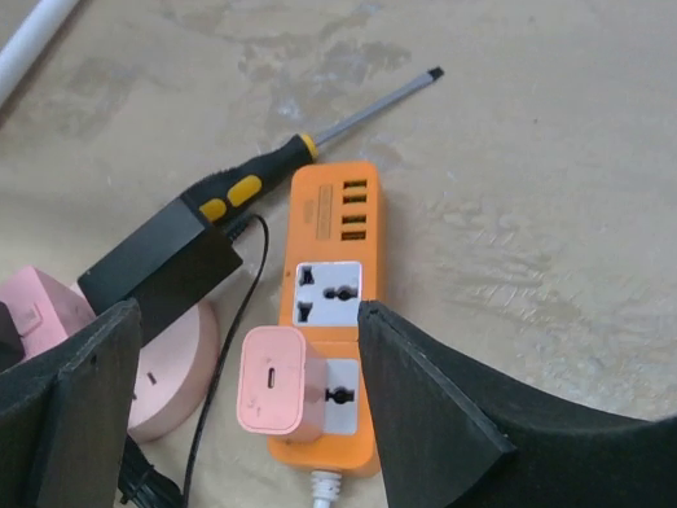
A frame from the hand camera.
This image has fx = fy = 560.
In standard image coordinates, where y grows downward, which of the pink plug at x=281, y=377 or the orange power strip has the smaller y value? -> the orange power strip
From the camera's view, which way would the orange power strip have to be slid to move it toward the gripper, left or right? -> left
